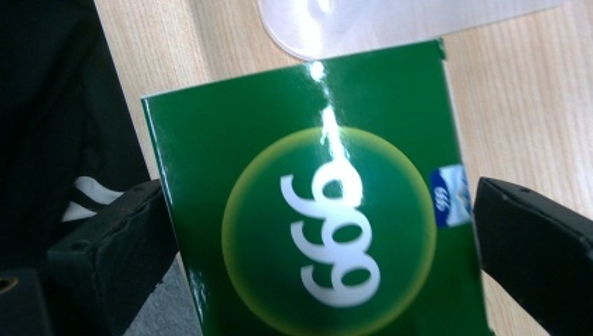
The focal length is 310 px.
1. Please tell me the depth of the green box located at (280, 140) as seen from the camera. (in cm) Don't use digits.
Seven centimetres
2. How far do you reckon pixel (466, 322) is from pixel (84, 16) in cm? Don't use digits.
Twenty-four centimetres
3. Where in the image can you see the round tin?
No round tin in this image
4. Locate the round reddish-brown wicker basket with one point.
No round reddish-brown wicker basket in this image
